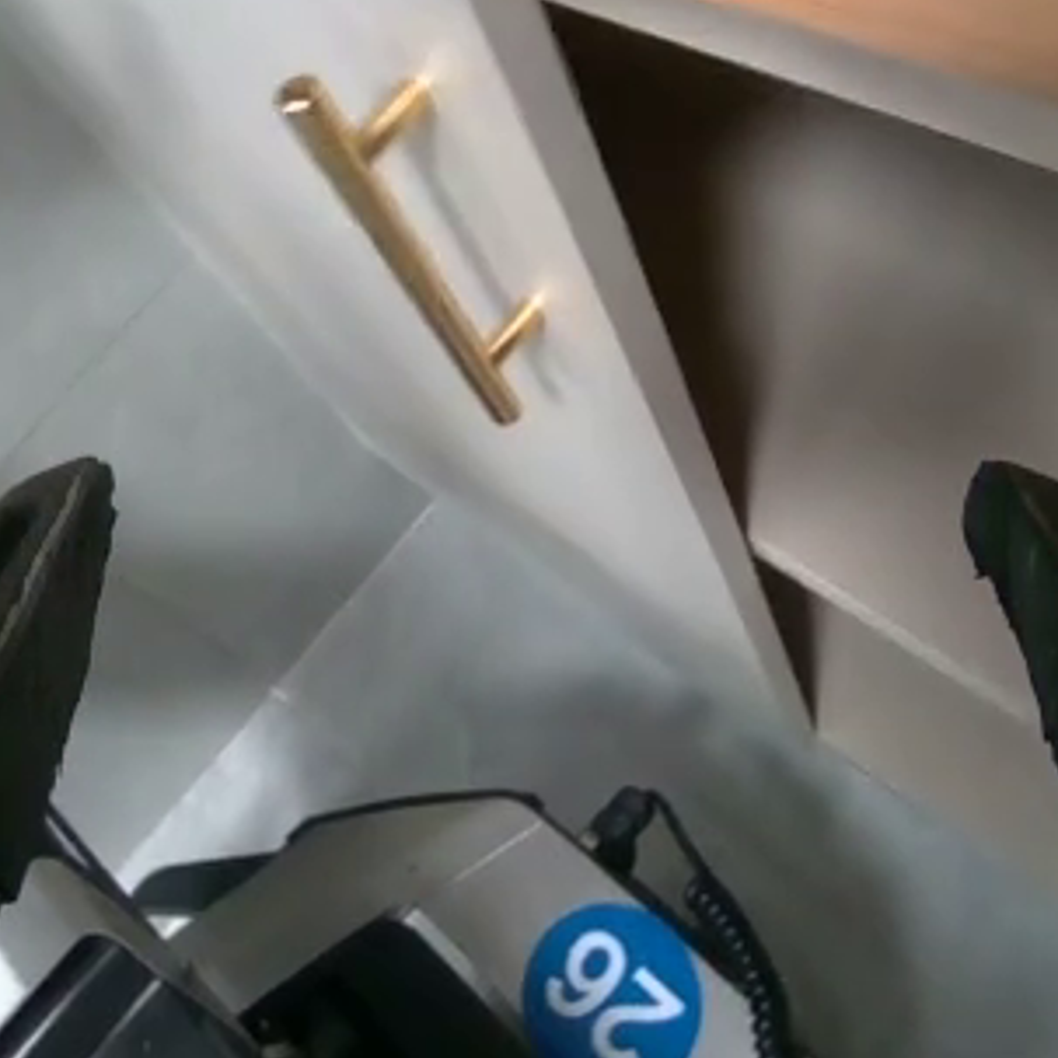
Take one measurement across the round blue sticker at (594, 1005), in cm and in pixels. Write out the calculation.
Real span ≈ 9.9 cm
Edge pixels: (529, 1022), (695, 981)
Span in the image = √((695 − 529)² + (1022 − 981)²) = 171 px
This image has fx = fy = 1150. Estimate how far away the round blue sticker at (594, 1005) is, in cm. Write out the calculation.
Distance from the camera = focal length × real span ÷ span in the image = 1150 × 9.9 ÷ 171 = 66.6 cm
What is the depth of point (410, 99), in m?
0.300
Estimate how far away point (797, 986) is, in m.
0.828
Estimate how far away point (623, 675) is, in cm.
96.8
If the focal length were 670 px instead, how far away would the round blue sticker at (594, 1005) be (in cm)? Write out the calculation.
Distance from the camera = focal length × real span ÷ span in the image = 670 × 9.9 ÷ 171 = 38.8 cm
